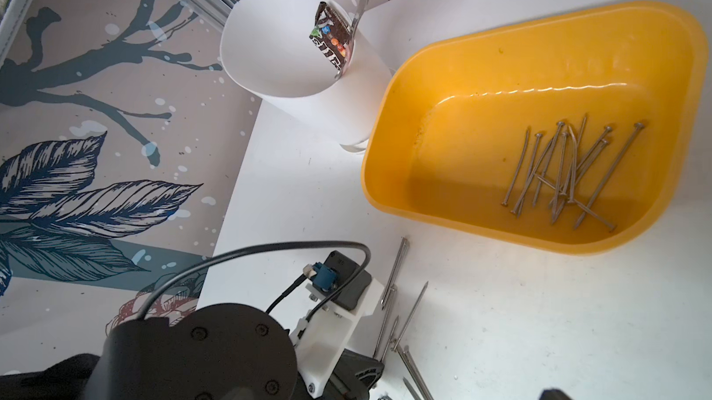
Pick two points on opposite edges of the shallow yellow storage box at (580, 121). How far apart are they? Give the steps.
Actual size: about 24.1 cm
Endpoints: (393, 78), (688, 146)
Size in pixels = sqrt((688 - 393)^2 + (146 - 78)^2) = 303 px
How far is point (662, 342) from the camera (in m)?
0.196
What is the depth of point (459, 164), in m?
0.315
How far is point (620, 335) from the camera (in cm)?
20.9
